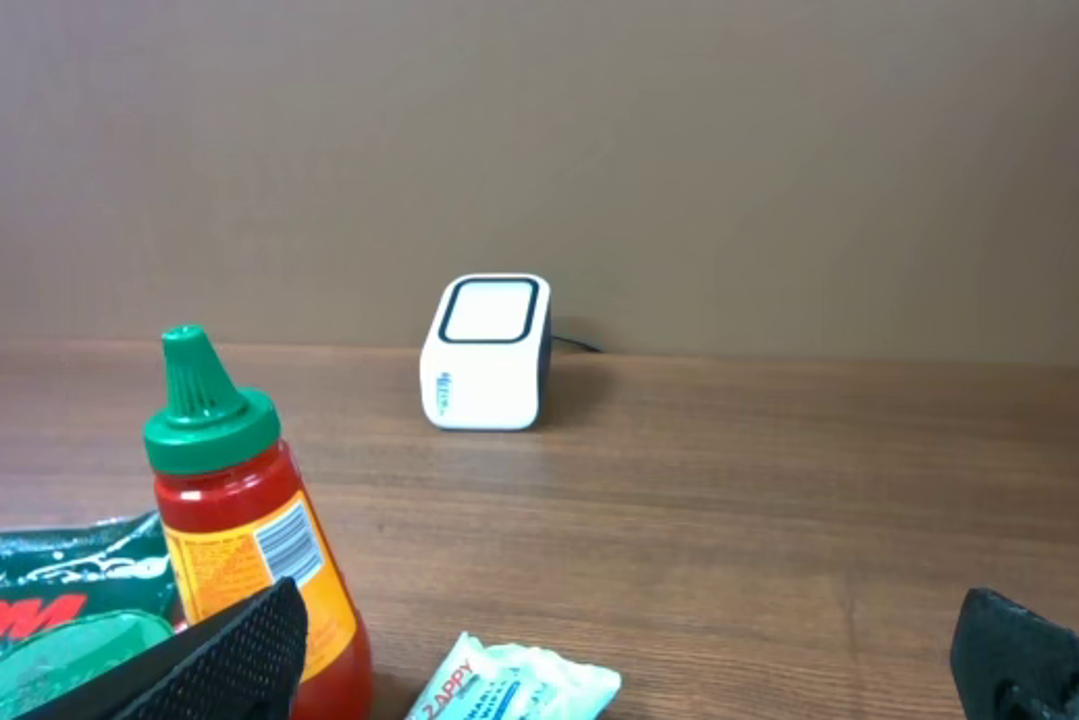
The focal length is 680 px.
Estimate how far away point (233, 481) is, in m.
0.223
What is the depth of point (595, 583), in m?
0.366
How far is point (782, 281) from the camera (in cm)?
59.7
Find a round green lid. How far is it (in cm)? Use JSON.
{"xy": [213, 427], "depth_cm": 21.9}
